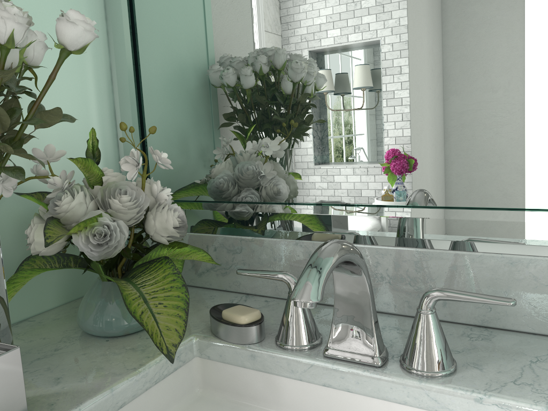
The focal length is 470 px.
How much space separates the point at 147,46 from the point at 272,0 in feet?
1.17

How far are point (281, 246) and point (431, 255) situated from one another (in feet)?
1.02

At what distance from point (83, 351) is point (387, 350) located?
1.71ft

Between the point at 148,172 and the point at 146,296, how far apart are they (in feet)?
1.53

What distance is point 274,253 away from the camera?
3.37ft

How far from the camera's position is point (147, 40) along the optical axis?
1.15 metres

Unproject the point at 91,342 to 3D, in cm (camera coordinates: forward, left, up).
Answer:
(87, 33, -29)

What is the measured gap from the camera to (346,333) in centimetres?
75

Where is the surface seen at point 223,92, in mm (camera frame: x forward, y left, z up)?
(1057, 113, 207)

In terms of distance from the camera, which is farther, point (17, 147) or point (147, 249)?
point (147, 249)

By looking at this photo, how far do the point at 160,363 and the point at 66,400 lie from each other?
158 mm

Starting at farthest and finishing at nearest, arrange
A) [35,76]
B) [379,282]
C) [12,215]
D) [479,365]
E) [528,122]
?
[12,215]
[379,282]
[35,76]
[528,122]
[479,365]

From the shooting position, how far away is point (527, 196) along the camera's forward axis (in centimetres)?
78

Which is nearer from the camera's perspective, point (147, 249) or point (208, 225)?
point (147, 249)

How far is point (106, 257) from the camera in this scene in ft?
2.61

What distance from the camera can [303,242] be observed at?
0.99 meters

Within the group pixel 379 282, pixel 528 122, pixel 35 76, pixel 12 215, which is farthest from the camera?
pixel 12 215

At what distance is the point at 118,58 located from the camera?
1.18 m

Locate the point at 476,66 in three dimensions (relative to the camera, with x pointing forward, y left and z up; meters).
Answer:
(0.80, -0.34, 0.20)

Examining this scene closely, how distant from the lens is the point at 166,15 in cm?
111

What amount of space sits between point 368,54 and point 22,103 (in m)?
0.72

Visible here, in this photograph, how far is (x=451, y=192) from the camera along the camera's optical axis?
0.84 meters

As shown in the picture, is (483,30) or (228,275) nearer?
(483,30)
